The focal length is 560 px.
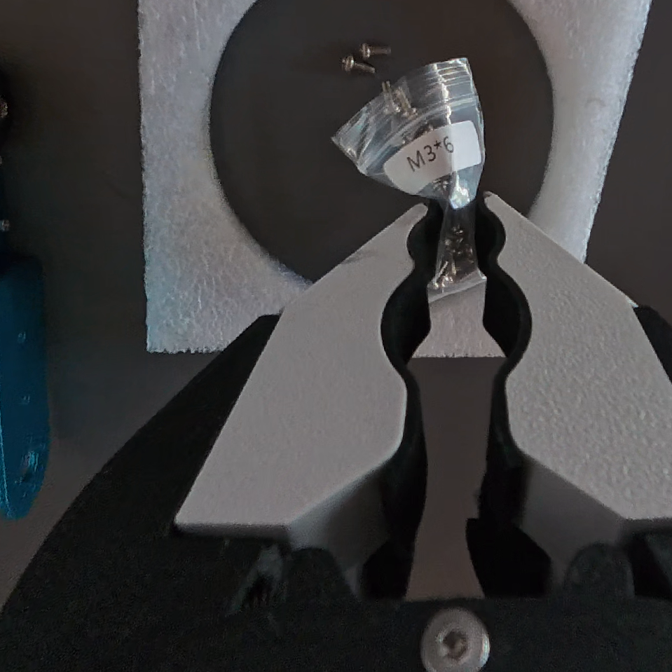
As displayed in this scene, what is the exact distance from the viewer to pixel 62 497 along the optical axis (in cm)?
19.7

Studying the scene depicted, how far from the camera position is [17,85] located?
0.14m

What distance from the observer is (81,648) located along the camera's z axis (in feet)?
0.22

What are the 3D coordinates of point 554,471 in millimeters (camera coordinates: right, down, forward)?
(28, 16, 68)

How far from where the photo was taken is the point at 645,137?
14.6 centimetres

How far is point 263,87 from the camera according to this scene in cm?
14.0

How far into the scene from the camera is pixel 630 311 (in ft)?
0.28

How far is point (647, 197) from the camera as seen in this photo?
0.509 ft

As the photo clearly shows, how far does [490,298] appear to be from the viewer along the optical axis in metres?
0.10

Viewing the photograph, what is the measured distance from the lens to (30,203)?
153 mm
